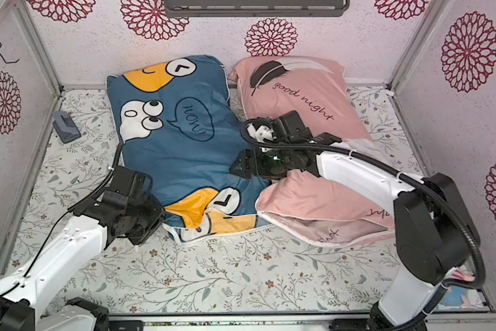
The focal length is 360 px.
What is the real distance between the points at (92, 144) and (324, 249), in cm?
72.0
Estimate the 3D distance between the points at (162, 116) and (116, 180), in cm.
41.0
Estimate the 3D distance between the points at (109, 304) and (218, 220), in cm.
31.8
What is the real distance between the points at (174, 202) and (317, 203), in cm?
33.8
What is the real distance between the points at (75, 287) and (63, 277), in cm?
37.9
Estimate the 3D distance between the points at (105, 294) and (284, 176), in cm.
49.5
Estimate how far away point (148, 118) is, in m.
1.056
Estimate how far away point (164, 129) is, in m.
1.045
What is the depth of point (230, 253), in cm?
87.7
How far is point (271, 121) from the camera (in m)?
0.763
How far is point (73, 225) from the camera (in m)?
0.570
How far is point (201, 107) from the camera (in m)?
1.065
